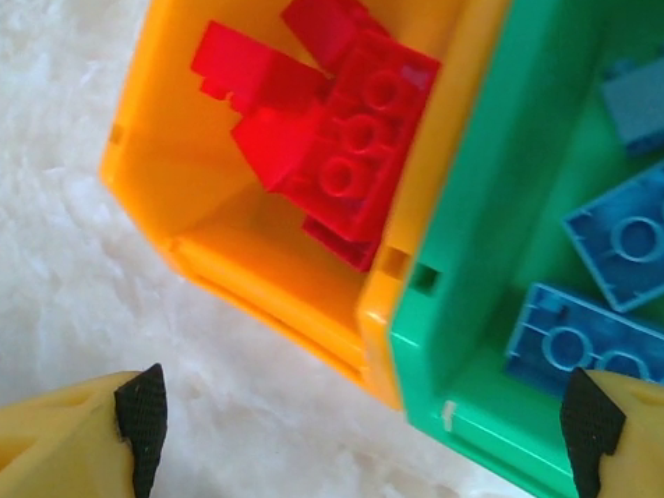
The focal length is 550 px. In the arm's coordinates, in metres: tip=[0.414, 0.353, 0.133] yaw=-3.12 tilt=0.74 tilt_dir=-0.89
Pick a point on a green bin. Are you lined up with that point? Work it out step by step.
Green bin: at (472, 310)
Going straight down, the gripper lands at: (513, 326)
Gap right in the picture ≈ -0.003 m
Gap up in the picture ≈ 0.008 m
Picture right, in the arm's axes = (cos(yaw), sin(yaw)) = (cos(-3.12), sin(-3.12)) = (-1.000, -0.022)
Picture up, in the arm's axes = (-sin(yaw), cos(yaw)) = (0.022, -1.000)
Move = gap right × picture right + gap up × picture up = -0.003 × (-1.000, -0.022) + 0.008 × (0.022, -1.000) = (0.003, -0.008) m
Target = tip + move = (0.414, 0.353) + (0.003, -0.008) = (0.417, 0.345) m
Length of the move = √(0.003² + (-0.008)²) = 0.009 m
Lined up (within 0.02 m)? 0.009 < 0.02, so yes
